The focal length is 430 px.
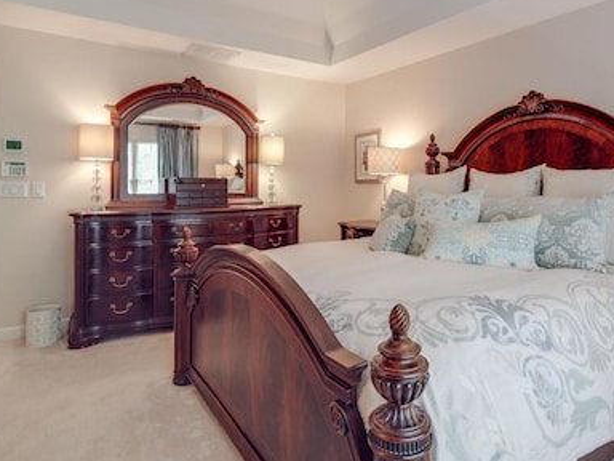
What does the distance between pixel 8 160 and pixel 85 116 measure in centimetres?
64

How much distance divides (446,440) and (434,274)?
892 mm

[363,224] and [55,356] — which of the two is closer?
[55,356]

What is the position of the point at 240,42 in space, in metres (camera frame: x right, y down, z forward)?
(-0.57, -1.67, 3.76)

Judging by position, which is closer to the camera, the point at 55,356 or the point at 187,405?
the point at 187,405

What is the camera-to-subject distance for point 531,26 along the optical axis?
2.91 m

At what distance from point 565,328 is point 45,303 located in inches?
152

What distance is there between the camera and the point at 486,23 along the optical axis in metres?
2.92

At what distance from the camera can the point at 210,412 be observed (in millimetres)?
2510

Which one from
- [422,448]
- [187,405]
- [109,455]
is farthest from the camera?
[187,405]

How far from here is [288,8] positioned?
3792mm

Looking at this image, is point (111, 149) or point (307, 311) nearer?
point (307, 311)

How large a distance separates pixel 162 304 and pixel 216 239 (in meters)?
0.66

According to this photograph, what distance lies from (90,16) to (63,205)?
5.13ft

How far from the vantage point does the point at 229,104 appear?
4.32m

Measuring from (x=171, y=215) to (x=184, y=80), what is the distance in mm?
1324

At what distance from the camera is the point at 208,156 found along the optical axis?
4.31 metres

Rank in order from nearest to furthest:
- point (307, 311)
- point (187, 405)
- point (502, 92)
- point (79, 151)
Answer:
point (307, 311) → point (187, 405) → point (502, 92) → point (79, 151)

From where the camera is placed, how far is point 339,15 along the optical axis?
380 cm

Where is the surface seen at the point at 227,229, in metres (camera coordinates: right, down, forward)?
(-0.67, -0.03, 3.98)

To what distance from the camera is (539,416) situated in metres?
1.25

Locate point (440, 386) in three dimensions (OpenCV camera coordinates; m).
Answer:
(0.35, 0.39, 1.13)

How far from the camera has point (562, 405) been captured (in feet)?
4.33
